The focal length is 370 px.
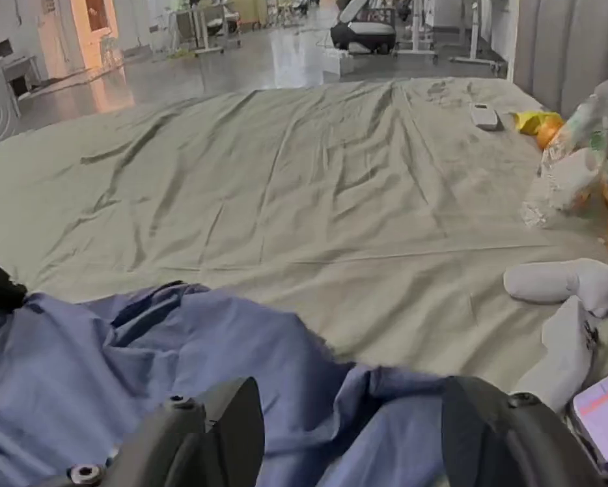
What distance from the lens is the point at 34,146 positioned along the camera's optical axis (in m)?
0.97

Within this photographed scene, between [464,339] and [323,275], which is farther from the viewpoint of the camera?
[323,275]

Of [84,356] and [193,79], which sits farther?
[193,79]

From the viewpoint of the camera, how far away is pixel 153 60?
17.840ft

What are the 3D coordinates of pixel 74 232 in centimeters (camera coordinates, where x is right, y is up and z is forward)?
(-37.0, 1.4, 52.6)

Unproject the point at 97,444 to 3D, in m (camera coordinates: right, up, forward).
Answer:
(-0.178, -0.167, 0.254)

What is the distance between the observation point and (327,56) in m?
3.07

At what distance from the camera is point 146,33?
232.19 inches

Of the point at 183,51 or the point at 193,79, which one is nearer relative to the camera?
the point at 193,79

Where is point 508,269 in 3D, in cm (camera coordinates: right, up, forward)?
(22.1, -3.0, 36.1)

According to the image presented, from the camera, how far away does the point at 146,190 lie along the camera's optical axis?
601 millimetres

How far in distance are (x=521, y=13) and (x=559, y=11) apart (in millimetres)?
227

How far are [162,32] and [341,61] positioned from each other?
4.88 m

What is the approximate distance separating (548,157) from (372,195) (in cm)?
24.9

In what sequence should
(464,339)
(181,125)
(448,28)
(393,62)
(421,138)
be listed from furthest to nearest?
(448,28), (393,62), (181,125), (421,138), (464,339)

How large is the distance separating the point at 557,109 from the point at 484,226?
1.657ft

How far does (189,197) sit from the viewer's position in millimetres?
562

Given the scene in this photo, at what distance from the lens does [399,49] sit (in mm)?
3686

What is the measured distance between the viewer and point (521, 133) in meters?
0.61

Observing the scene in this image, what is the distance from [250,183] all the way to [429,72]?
2.97 meters

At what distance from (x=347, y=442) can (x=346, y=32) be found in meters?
4.06

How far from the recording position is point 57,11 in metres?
5.41

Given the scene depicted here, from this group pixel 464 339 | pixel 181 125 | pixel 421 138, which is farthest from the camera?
pixel 181 125
